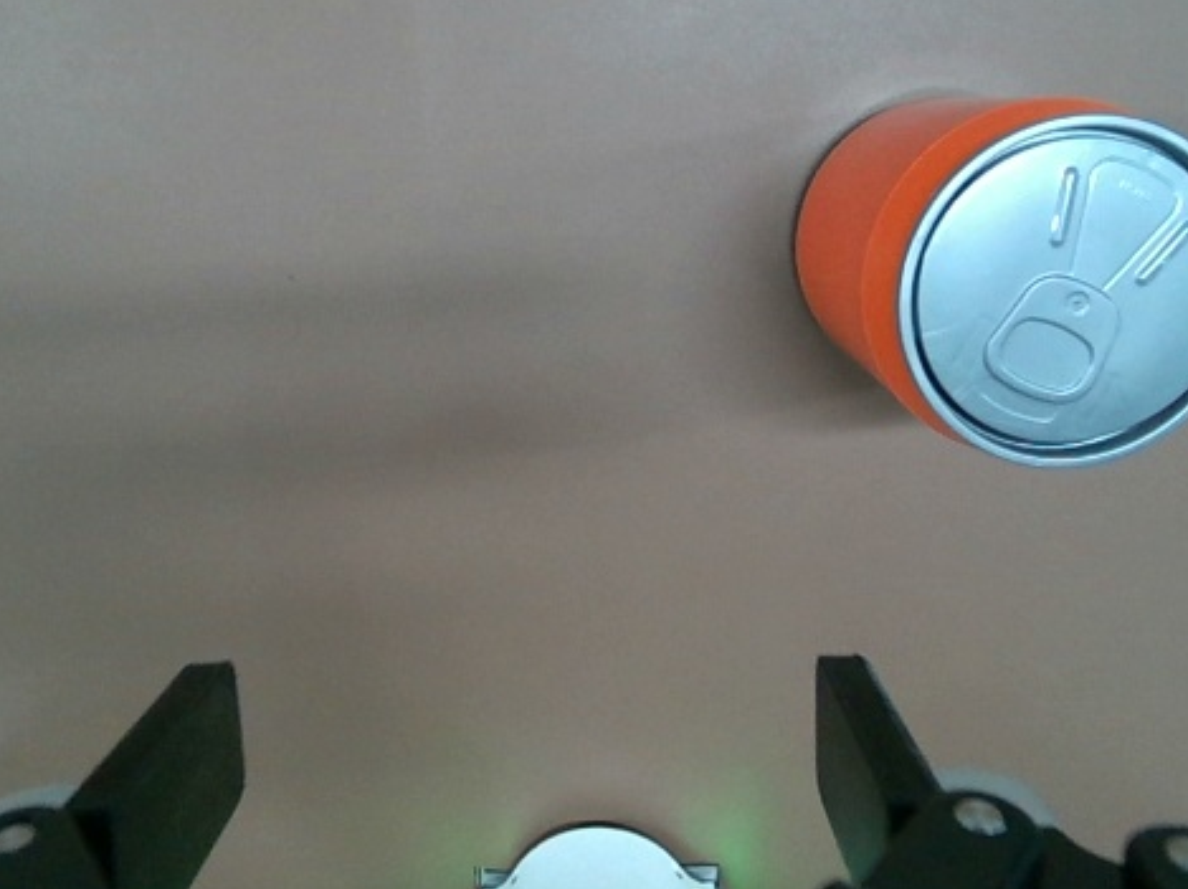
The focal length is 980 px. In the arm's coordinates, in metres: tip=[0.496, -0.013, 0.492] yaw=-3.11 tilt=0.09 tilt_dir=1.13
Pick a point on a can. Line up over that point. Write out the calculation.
Can: at (1034, 267)
Going straight down, the gripper lands at: (599, 259)
Gap right in the image: about 0.206 m
Gap up in the image: about 0.023 m
Image right, in the arm's axes = (cos(yaw), sin(yaw)) = (cos(-3.11), sin(-3.11)) = (-1.000, -0.032)
Image up, in the arm's axes = (-sin(yaw), cos(yaw)) = (0.032, -1.000)
Move = gap right * image right + gap up * image up = 0.206 * (-1.000, -0.032) + 0.023 * (0.032, -1.000) = (-0.205, -0.030) m
Goal = tip + move = (0.496, -0.013) + (-0.205, -0.030) = (0.291, -0.043) m
Length of the move = sqrt((-0.205)^2 + (-0.030)^2) = 0.207 m
Lined up before the move (within 0.02 m)? 0.207 >= 0.02, so no
